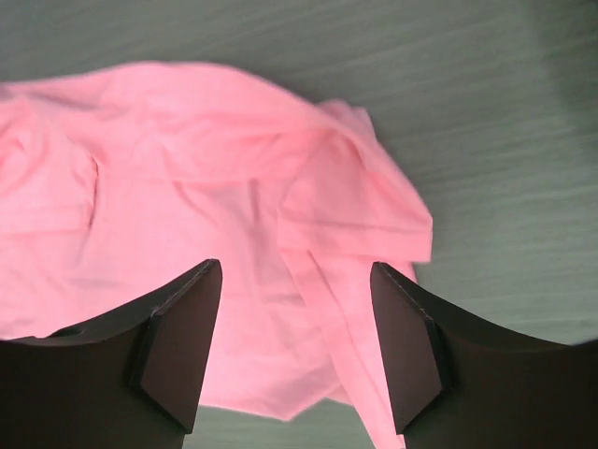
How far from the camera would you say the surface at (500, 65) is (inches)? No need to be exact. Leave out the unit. 10
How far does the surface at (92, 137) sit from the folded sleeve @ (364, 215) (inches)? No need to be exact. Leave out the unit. 11
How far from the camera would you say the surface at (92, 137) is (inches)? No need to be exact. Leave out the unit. 14
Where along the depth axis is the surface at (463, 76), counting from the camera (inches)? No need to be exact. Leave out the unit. 10
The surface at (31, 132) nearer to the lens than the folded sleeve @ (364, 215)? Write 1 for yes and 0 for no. 0
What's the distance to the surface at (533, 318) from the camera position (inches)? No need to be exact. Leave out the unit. 10
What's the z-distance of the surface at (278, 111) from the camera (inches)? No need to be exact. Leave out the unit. 12
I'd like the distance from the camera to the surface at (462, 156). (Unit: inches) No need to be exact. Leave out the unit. 11
